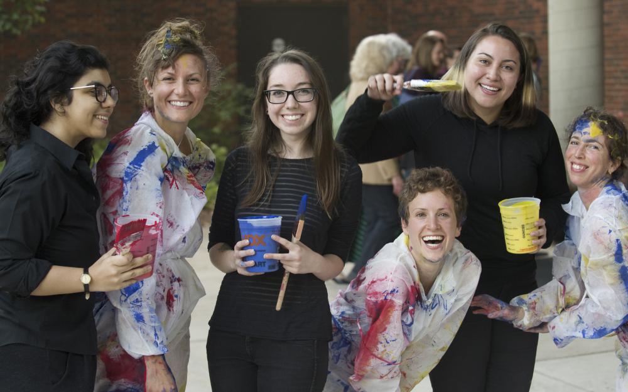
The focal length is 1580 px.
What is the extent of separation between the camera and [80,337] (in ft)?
16.6

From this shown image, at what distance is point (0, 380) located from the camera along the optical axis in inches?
189

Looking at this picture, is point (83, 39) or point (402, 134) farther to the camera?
point (83, 39)

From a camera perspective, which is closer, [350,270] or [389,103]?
[389,103]

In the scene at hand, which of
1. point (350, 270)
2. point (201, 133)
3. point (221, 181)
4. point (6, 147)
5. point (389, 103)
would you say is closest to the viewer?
point (6, 147)

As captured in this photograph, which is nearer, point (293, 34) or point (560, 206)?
point (560, 206)

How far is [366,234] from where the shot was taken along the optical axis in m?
13.7

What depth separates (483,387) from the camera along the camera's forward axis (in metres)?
6.53

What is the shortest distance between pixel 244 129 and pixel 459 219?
3.06 feet

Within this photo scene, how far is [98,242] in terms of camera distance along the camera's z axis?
5207mm

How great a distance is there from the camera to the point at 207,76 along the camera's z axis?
6164 millimetres

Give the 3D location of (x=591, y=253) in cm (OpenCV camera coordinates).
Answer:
(107, 22, 609)

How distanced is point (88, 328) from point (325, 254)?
1.09 metres

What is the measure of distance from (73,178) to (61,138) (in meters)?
0.19

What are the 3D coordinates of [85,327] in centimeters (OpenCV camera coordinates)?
(-74, 43, 513)

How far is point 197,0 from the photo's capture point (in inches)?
1039

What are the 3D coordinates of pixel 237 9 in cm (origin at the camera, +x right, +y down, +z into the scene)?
(-130, -314, 2667)

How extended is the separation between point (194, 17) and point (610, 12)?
6.79 metres

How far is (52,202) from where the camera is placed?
4797mm

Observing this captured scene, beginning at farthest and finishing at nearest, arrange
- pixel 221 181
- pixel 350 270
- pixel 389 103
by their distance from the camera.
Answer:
pixel 350 270 > pixel 389 103 > pixel 221 181

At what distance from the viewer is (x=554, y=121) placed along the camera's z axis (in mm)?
15945

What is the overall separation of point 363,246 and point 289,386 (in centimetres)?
804

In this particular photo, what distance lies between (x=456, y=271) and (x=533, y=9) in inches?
740
